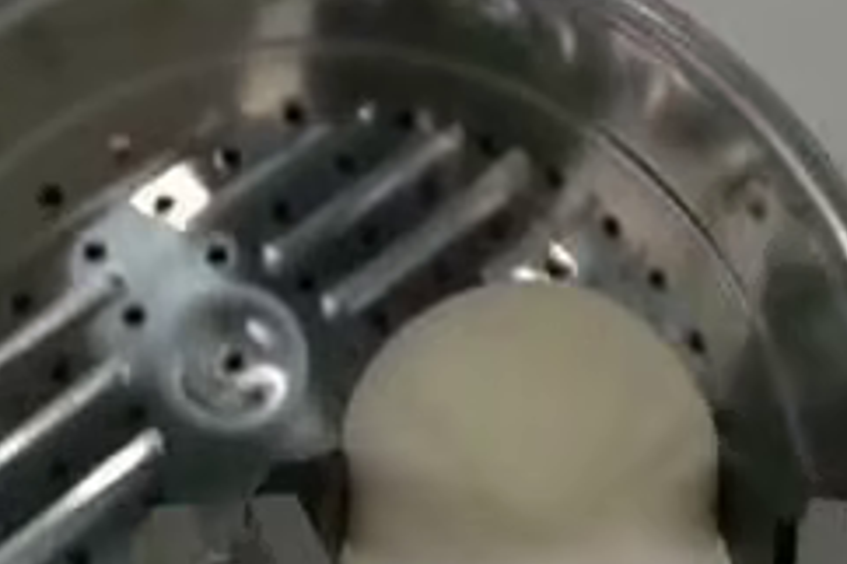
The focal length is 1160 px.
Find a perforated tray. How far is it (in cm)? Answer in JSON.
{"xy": [15, 485], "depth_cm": 31.3}
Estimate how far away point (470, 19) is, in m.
0.344
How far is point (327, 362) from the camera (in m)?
0.339
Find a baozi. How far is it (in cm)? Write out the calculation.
Pixel: (519, 436)
Opposite edges: (344, 434), (715, 434)
Apparent span = 715 − 344 = 371 px
Actual span ≈ 7.4 cm
Distance from the camera = focal length × actual span ÷ apparent span = 1160 × 7.4 ÷ 371 = 23.1 cm
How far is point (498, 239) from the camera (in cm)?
35.9
